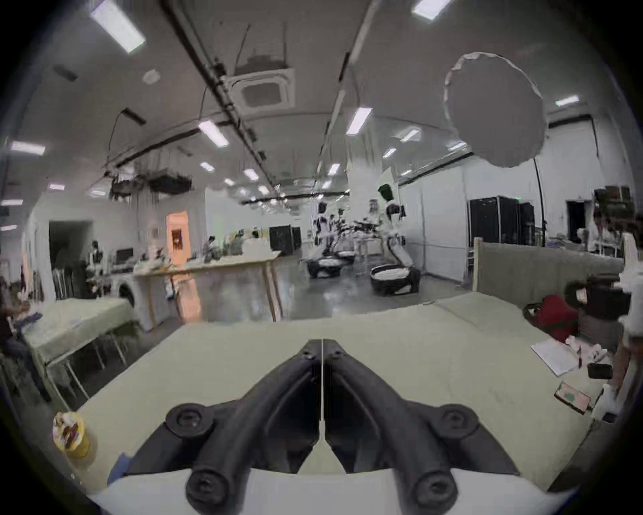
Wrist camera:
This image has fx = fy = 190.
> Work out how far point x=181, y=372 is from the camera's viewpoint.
Roughly 52.4 cm.
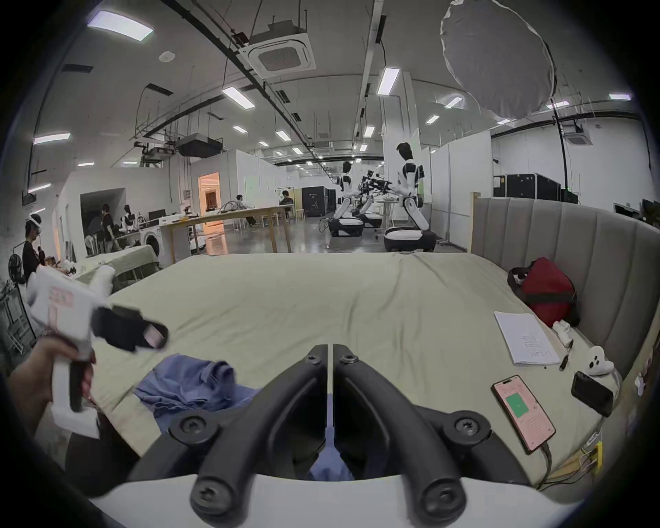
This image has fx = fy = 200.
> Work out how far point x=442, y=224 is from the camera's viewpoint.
Roughly 311.4 cm.
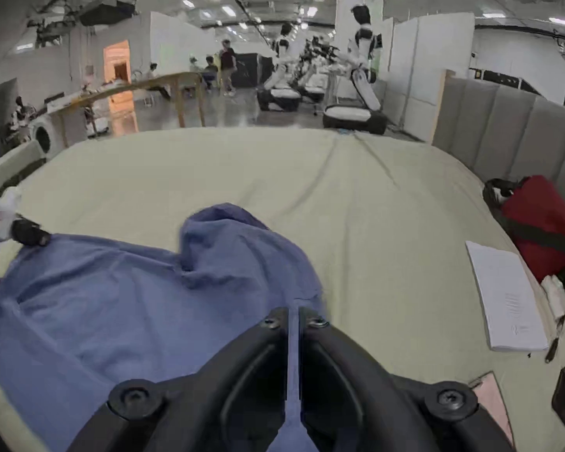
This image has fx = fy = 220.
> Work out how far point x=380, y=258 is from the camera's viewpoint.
Roughly 29.7 cm.
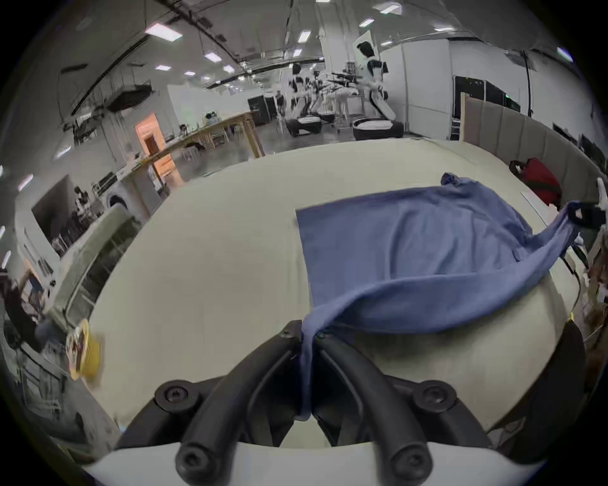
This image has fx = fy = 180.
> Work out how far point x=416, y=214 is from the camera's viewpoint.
Roughly 34.9 cm.
